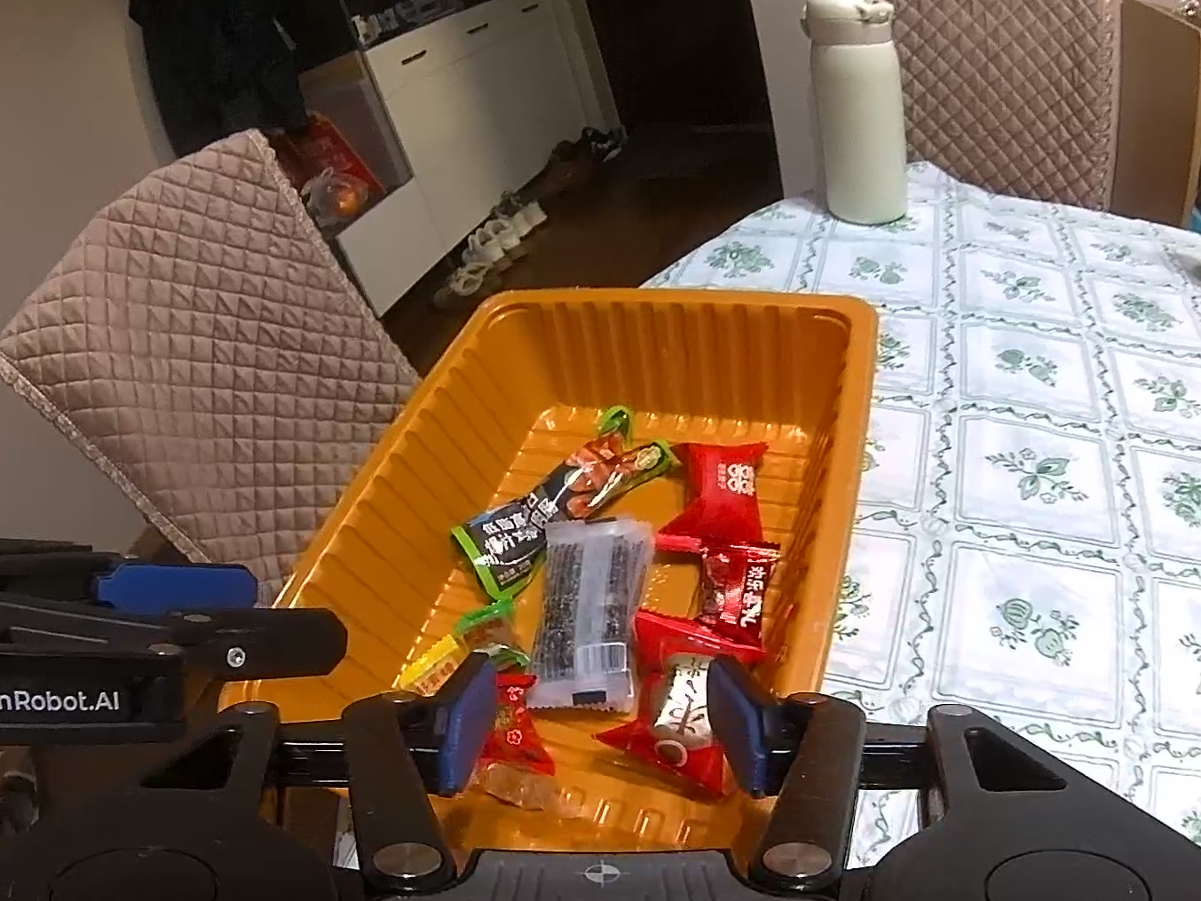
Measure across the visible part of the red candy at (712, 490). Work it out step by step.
True span: about 4.6 cm
Endpoints: (710, 546), (715, 445)
Span in the image = sqrt((715 - 710)^2 + (546 - 445)^2) = 101 px
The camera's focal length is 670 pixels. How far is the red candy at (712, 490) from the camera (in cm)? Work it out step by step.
Depth = focal length * true span / span in the image = 670 * 4.6 / 101 = 30.5 cm
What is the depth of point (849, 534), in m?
0.209
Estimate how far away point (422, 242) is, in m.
2.043
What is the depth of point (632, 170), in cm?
253.2
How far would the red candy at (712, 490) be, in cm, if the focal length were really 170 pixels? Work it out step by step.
Depth = focal length * true span / span in the image = 170 * 4.6 / 101 = 7.7 cm
